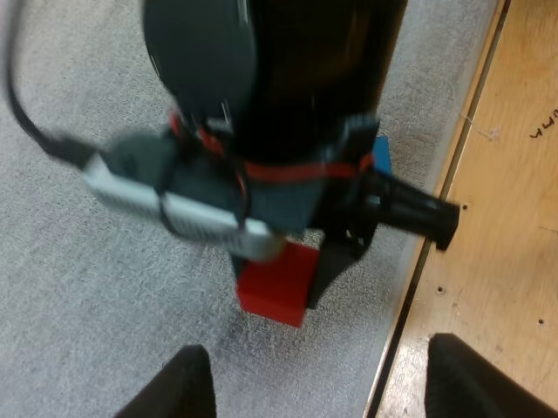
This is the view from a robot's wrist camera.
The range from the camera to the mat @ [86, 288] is 42.4 cm.
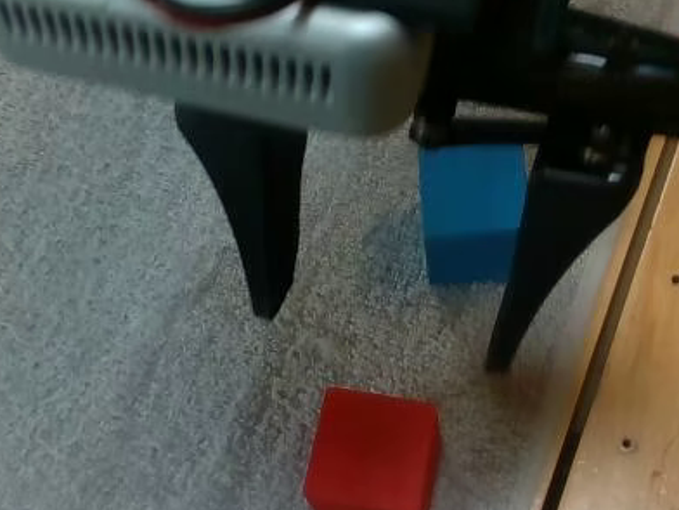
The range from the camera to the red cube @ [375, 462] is 35.0 cm.
